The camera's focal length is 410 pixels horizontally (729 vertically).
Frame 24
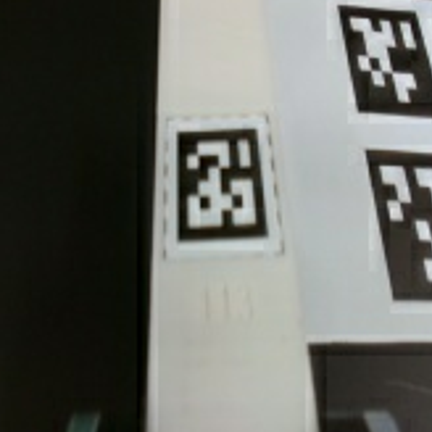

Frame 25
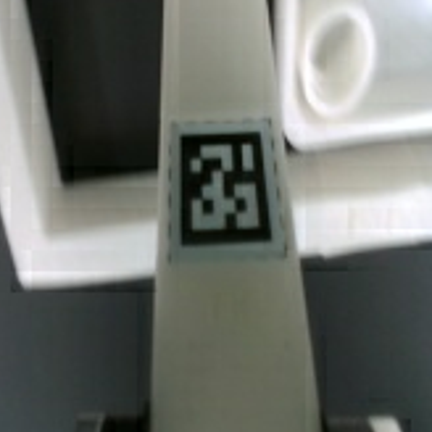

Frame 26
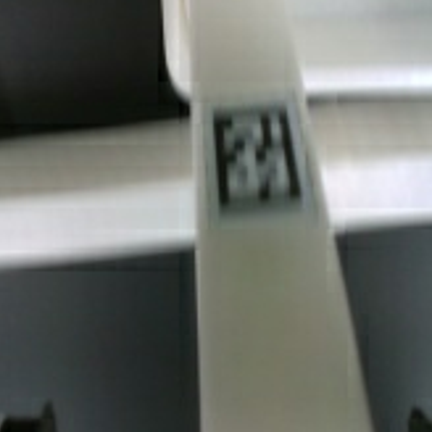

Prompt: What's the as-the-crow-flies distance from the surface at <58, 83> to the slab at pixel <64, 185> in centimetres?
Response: Straight line: 3.1 cm.

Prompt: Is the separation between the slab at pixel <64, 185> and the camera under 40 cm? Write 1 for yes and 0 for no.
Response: 1

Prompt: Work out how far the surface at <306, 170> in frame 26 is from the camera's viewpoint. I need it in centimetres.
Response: I'd estimate 10.3 cm.

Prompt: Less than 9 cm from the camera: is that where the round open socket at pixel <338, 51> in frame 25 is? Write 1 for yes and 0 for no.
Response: 0

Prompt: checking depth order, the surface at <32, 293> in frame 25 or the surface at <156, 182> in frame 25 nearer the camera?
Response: The surface at <156, 182> in frame 25 is nearer the lens.

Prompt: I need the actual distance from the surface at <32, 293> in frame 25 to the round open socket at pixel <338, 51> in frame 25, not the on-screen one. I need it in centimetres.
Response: 21.7 cm

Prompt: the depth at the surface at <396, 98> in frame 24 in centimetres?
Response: Maybe 22.6 cm.

